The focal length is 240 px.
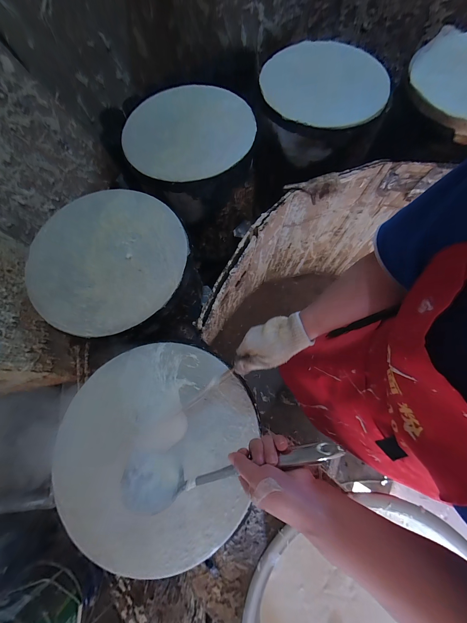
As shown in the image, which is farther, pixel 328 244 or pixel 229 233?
pixel 328 244

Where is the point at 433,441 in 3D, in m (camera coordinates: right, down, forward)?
(0.200, 0.130, 0.237)

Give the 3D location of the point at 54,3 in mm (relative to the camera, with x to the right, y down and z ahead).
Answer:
(-684, -1181, 908)

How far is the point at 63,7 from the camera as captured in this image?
924 mm

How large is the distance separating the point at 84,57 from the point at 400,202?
4.858 feet

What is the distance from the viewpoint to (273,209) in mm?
701

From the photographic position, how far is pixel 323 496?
0.254 m

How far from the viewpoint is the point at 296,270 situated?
140.4 cm

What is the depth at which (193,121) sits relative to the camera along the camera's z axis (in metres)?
0.710

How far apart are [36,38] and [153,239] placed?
105.2 centimetres

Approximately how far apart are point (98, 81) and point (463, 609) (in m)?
1.818

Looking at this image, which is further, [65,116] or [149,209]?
[65,116]

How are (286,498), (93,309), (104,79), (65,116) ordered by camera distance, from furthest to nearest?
(104,79), (65,116), (93,309), (286,498)

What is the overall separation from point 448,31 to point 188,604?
73.99 inches

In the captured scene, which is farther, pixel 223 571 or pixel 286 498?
pixel 223 571

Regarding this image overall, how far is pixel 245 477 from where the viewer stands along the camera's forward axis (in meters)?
0.287

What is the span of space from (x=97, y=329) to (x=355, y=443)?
0.605 meters

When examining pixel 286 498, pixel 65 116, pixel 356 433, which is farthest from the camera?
pixel 65 116

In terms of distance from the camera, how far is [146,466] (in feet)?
1.317

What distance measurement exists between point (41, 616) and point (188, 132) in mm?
1483

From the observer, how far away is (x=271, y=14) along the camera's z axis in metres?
0.974

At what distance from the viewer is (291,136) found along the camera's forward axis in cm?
73.3

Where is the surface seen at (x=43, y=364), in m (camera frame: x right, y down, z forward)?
(-0.534, 0.150, 0.666)
